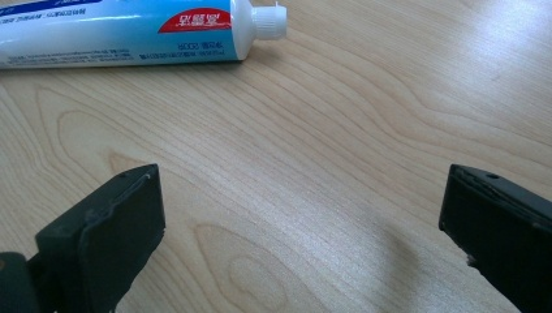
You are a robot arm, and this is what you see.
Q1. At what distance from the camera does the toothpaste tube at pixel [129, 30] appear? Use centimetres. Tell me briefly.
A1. 14.3 cm.

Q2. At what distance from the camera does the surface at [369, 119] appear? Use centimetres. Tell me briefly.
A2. 14.5 cm.

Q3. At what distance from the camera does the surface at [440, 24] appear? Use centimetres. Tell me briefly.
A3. 18.7 cm.

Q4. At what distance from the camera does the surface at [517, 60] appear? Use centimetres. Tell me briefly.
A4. 16.8 cm.

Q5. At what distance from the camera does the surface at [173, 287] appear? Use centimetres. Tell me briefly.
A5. 10.5 cm.

